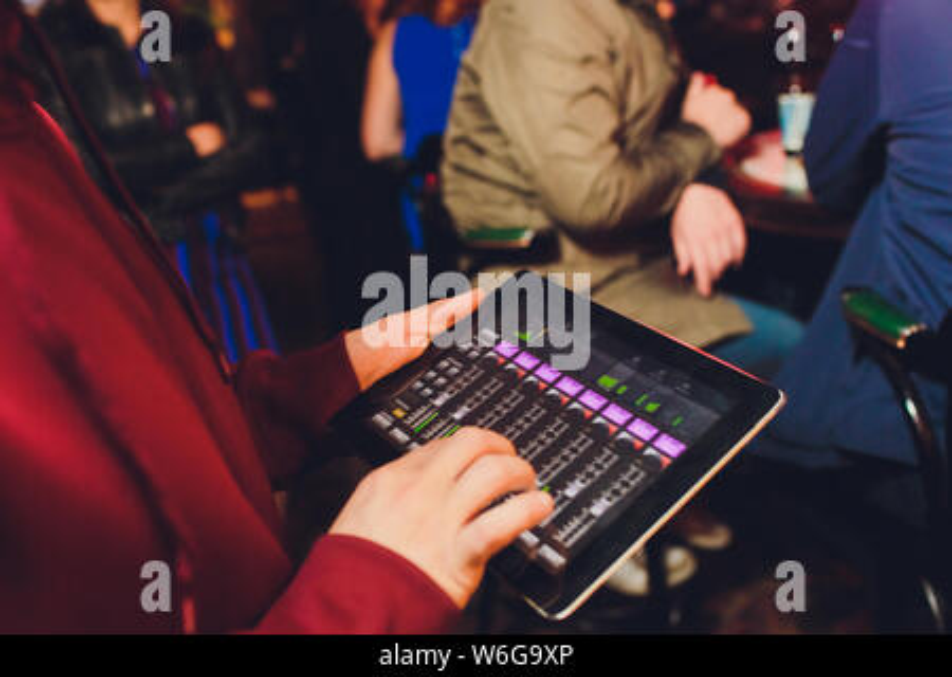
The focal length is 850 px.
Prompt: 10 cm of clearance, enough for the black tablet seen at (574,426)? Answer yes or no.
Response: No.

